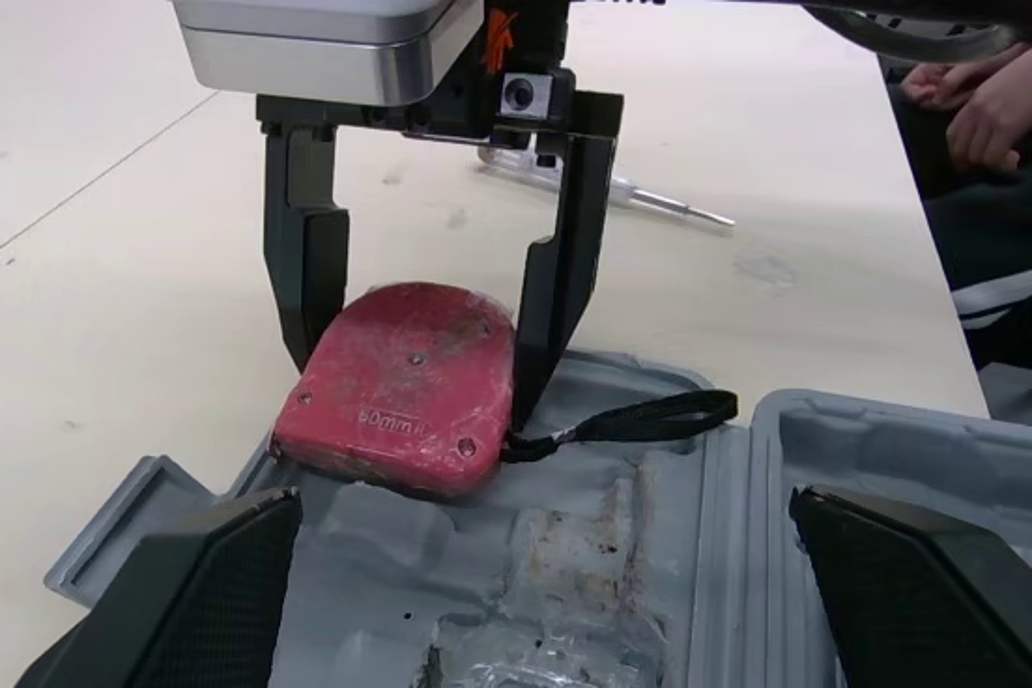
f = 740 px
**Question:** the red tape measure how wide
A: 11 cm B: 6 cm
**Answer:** B

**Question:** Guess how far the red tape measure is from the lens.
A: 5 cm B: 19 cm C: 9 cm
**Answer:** B

